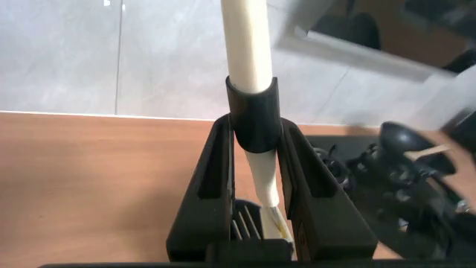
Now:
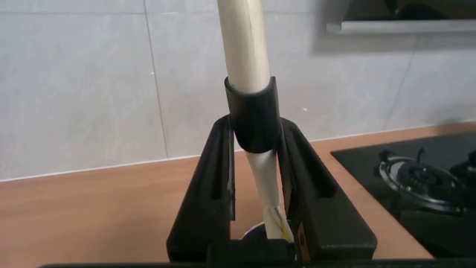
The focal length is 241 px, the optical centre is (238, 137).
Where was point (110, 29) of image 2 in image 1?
out of view
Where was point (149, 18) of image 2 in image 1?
out of view
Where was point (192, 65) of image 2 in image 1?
[162, 27]
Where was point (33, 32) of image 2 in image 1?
out of view
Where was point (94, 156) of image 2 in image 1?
[27, 99]
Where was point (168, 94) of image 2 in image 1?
[130, 51]
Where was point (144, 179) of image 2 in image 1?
[90, 133]
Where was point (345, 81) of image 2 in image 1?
[295, 77]
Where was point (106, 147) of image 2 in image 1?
[46, 91]
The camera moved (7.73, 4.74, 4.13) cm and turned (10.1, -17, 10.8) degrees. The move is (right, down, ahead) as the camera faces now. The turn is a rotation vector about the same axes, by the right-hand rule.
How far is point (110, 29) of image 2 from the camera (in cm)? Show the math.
In image 1: out of view, so can't triangulate
Estimated depth ≈ 51.6 cm
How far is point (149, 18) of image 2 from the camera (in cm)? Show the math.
In image 1: out of view, so can't triangulate
Estimated depth ≈ 52.3 cm
